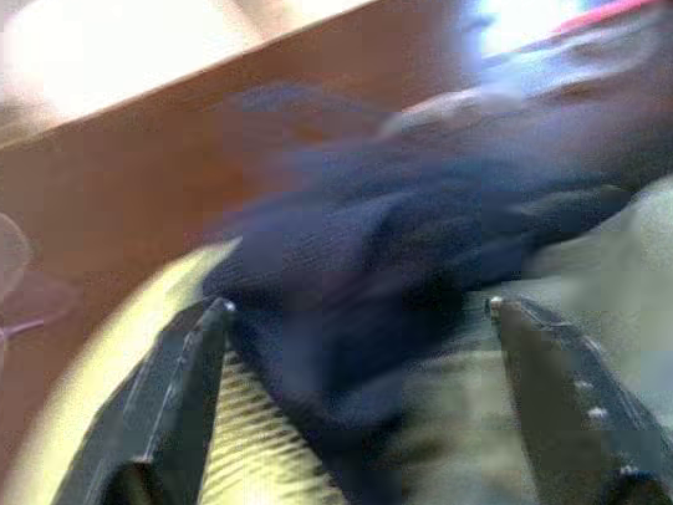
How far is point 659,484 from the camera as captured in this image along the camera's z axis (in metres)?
0.063

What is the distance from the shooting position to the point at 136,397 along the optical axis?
0.074 m

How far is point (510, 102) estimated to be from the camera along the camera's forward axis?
1.285 ft

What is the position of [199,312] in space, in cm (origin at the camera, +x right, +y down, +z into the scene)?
(-2.6, 1.1, 9.6)

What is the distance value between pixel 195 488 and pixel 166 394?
0.059 ft

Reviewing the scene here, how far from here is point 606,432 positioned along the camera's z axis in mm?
71

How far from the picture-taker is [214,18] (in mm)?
798

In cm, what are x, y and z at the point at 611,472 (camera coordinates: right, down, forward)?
(3.7, 2.9, 6.8)

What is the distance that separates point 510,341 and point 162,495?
0.071m

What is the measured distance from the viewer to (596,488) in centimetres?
7.1

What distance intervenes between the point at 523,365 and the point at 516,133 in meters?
0.308

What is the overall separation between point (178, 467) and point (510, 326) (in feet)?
0.225

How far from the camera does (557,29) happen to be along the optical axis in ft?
1.386

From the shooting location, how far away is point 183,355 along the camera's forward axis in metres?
0.083

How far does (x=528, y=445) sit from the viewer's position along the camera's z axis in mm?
96

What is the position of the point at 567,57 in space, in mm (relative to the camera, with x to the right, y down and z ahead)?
(181, -152, 399)
